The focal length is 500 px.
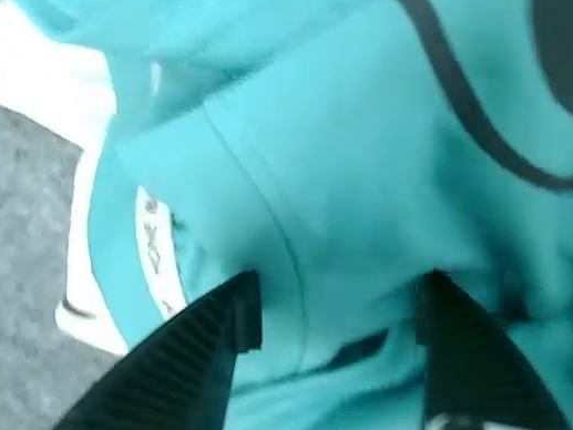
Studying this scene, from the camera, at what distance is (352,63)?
10.7 cm

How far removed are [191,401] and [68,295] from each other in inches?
4.00

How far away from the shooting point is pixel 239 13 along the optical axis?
115 millimetres

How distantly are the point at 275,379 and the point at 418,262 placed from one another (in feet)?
0.163

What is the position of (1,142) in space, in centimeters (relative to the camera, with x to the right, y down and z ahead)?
(-8.5, -2.2, 15.1)

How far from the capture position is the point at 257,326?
119 mm

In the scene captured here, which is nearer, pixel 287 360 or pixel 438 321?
pixel 438 321

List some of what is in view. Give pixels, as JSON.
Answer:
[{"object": "teal shirt", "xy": [380, 149]}]

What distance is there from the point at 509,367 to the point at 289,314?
0.171 feet

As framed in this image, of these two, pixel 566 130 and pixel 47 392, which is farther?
pixel 47 392

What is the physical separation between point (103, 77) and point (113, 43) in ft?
0.058

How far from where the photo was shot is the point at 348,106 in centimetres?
10.8

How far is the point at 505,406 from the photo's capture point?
8.3cm

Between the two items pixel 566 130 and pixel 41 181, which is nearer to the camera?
pixel 566 130

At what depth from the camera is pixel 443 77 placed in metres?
0.107

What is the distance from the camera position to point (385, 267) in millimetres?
119

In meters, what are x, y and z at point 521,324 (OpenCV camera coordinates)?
(0.057, 0.026, 0.121)

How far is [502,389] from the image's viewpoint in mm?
87
